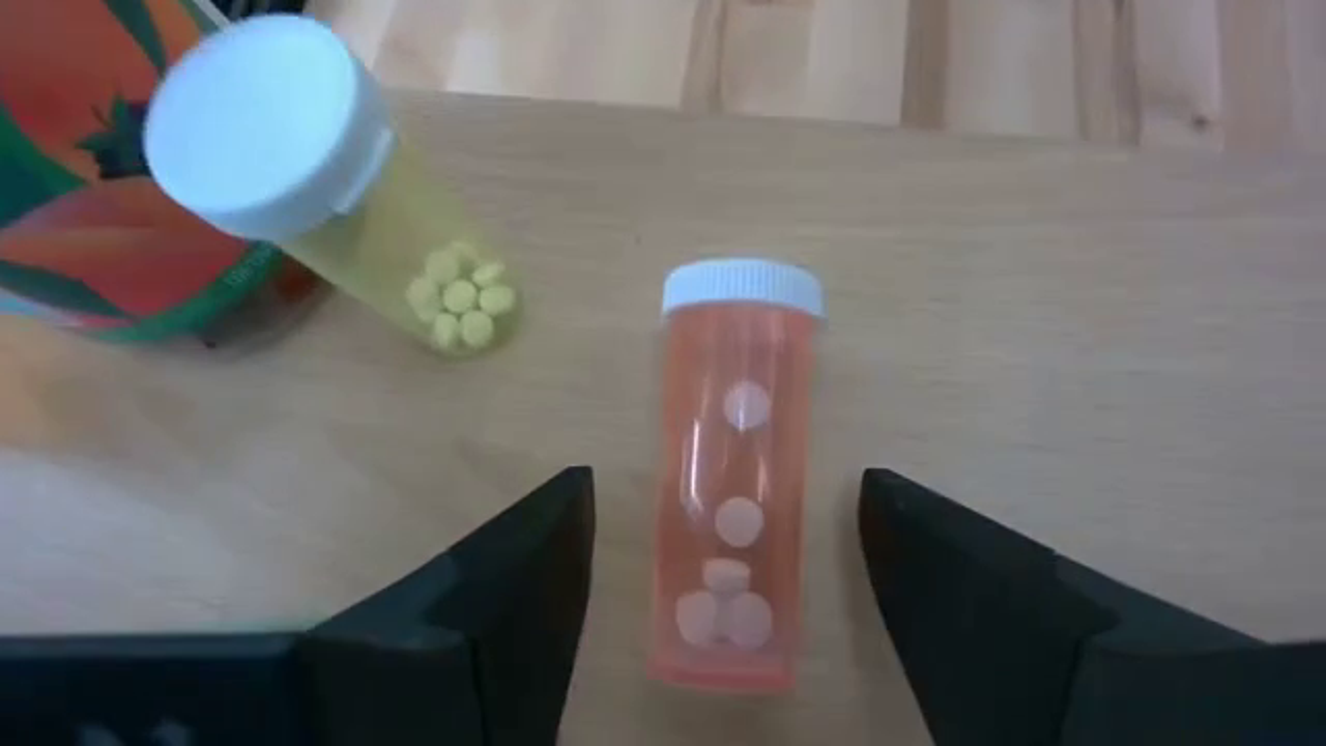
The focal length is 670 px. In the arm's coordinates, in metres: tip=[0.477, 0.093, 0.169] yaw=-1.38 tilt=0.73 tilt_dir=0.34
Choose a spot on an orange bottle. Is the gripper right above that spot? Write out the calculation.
Orange bottle: at (730, 618)
Where the gripper would land: (732, 503)
Error right in the image ≈ -0.001 m
Error up in the image ≈ -0.019 m
Image right, in the arm's axes = (cos(yaw), sin(yaw)) = (cos(-1.38), sin(-1.38)) = (0.190, -0.982)
Image up, in the arm's axes = (-sin(yaw), cos(yaw)) = (0.982, 0.190)
Move = error right × image right + error up × image up = -0.001 × (0.190, -0.982) + (-0.019) × (0.982, 0.190) = (-0.019, -0.003) m
Goal = tip + move = (0.477, 0.093) + (-0.019, -0.003) = (0.458, 0.090) m
Distance to move = √((-0.019)² + (-0.003)²) = 0.019 m
Lined up (within 0.02 m)? 0.019 < 0.02, so yes
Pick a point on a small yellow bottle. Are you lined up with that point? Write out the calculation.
Small yellow bottle: at (278, 154)
Where the gripper would land: (732, 503)
Error right in the image ≈ -0.044 m
Error up in the image ≈ 0.027 m
Image right, in the arm's axes = (cos(yaw), sin(yaw)) = (cos(-1.38), sin(-1.38)) = (0.190, -0.982)
Image up, in the arm's axes = (-sin(yaw), cos(yaw)) = (0.982, 0.190)
Move = error right × image right + error up × image up = -0.044 × (0.190, -0.982) + 0.027 × (0.982, 0.190) = (0.018, 0.048) m
Goal = tip + move = (0.477, 0.093) + (0.018, 0.048) = (0.495, 0.141) m
Distance to move = √(0.018² + 0.048²) = 0.051 m
Lined up (within 0.02 m)? 0.051 ≥ 0.02, so no
